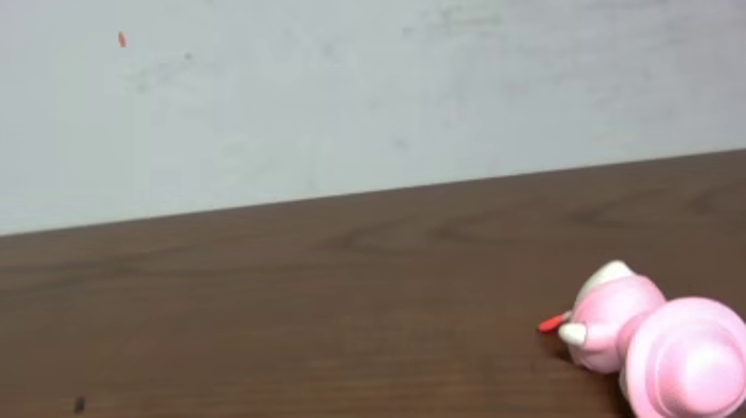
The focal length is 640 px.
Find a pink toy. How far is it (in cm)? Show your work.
Position in the image: (679, 348)
Endpoints: (590, 278), (734, 410)
Size in pixels = √((734 - 590)² + (410 - 278)²) = 195 px
Actual size ≈ 9.6 cm
Distance = focal length × actual size / size in pixels = 640 × 9.6 / 195 = 31.5 cm
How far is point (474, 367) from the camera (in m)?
0.38
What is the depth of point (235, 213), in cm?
61.9
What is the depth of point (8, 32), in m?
0.55
